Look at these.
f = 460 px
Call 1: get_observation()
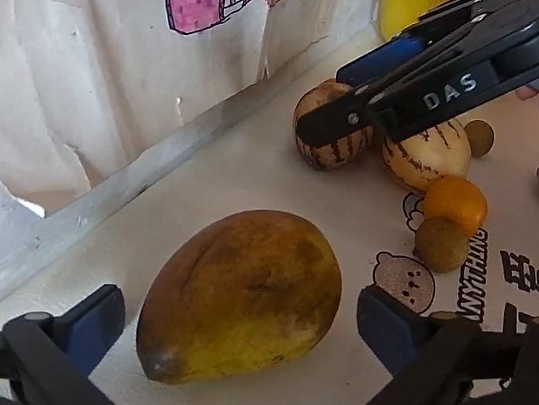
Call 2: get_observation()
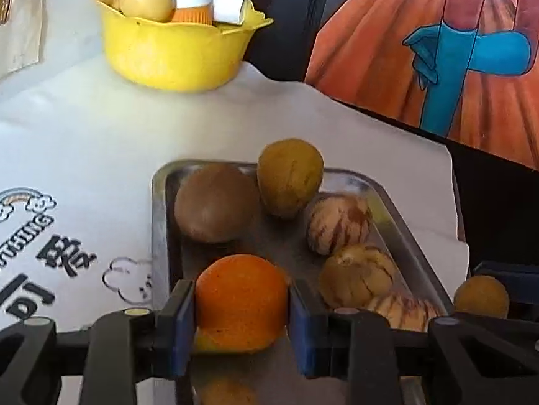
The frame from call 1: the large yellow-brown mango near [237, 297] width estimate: 6.2 centimetres
